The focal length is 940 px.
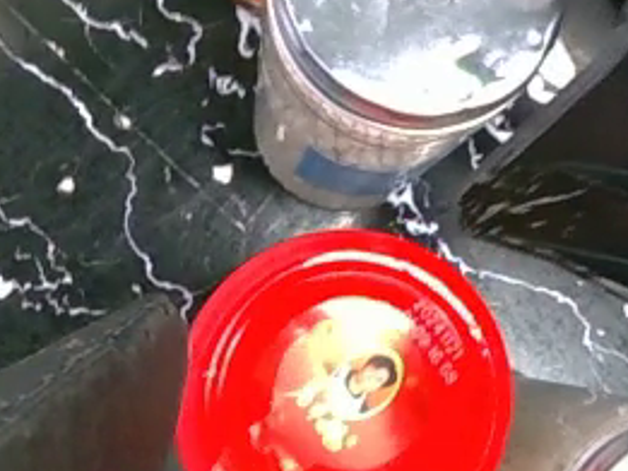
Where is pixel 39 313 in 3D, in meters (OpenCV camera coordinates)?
(-0.084, 0.024, 0.312)

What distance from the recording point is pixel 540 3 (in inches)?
6.95

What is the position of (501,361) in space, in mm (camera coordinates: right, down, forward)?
(38, 25, 185)

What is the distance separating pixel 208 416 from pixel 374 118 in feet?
0.208

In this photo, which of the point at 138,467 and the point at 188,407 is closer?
the point at 138,467

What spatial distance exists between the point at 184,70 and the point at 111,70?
0.023 meters

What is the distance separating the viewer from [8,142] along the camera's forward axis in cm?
31.5

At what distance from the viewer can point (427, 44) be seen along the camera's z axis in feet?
0.570

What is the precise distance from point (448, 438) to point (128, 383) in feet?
0.252

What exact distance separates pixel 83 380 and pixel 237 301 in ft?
0.227

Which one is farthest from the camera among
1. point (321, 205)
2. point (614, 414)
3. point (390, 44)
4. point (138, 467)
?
point (321, 205)

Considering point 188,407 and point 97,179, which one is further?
point 97,179

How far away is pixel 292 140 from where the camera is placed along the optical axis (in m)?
0.244

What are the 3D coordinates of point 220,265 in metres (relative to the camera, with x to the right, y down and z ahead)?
(-0.030, 0.010, 0.317)

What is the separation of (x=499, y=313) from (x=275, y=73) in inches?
5.89

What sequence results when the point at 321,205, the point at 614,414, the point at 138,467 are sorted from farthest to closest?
the point at 321,205, the point at 614,414, the point at 138,467

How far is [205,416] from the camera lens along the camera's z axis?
0.178 meters

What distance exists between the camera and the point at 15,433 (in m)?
0.097

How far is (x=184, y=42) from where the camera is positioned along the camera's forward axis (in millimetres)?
322

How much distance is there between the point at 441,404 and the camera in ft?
0.601

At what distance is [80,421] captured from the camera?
112 mm

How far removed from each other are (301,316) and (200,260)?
140 mm

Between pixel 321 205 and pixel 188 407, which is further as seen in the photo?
pixel 321 205
